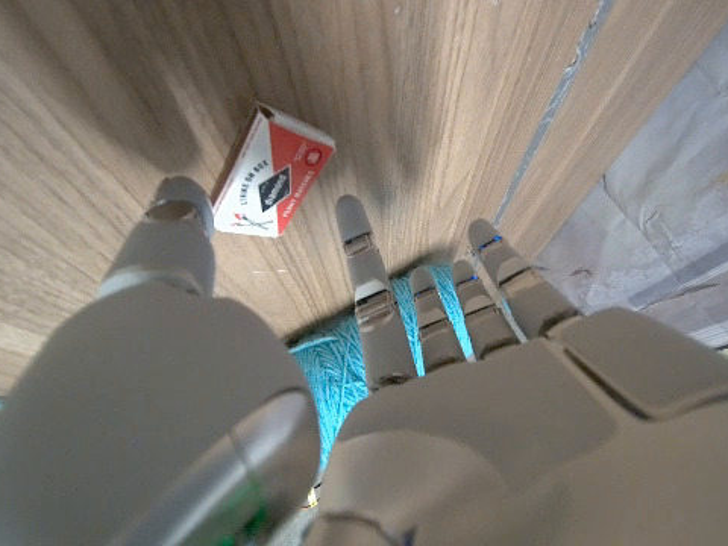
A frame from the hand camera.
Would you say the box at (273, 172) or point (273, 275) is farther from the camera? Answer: Point (273, 275)
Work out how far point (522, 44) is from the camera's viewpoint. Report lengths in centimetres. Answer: About 18.9 centimetres
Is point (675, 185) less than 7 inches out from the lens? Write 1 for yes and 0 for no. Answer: 0
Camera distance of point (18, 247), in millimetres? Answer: About 133 millimetres
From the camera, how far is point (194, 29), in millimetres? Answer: About 110 millimetres
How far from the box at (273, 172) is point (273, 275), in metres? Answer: About 0.092 metres
